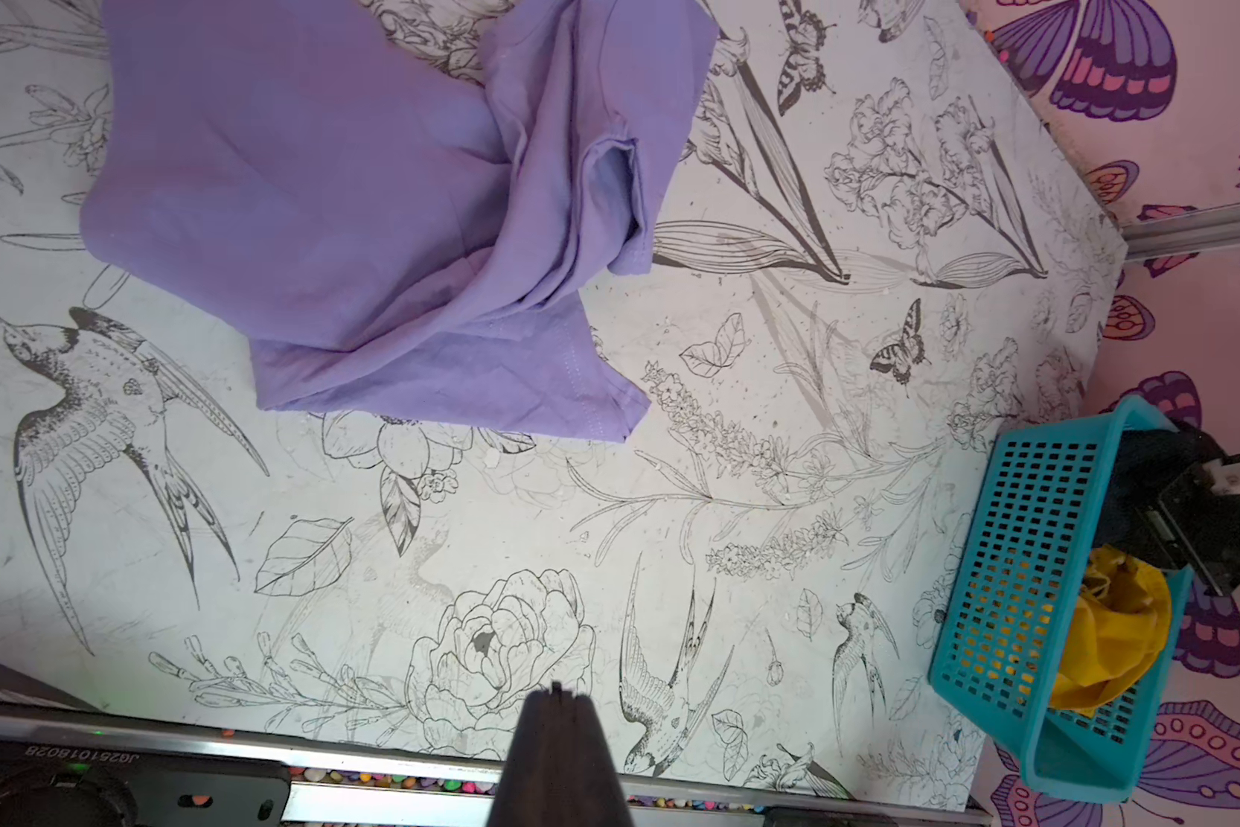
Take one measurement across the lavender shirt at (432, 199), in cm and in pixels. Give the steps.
Actual size ≈ 27.0 cm
Edge pixels: (104, 169), (654, 220)
Size in pixels = √((654 - 104)² + (220 - 169)²) = 552 px
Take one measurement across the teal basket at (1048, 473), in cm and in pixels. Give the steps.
Actual size ≈ 32.5 cm
Edge pixels: (1021, 772), (1125, 398)
Size in pixels = √((1125 - 1021)² + (772 - 398)²) = 388 px
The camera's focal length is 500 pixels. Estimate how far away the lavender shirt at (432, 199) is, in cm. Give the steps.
Distance from the camera = focal length × actual size / size in pixels = 500 × 27.0 / 552 = 24.5 cm
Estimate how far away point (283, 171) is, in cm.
23.8
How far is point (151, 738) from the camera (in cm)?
26.0
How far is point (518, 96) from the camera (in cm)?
28.2
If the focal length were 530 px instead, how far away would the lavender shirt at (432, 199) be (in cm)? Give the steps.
Distance from the camera = focal length × actual size / size in pixels = 530 × 27.0 / 552 = 25.9 cm
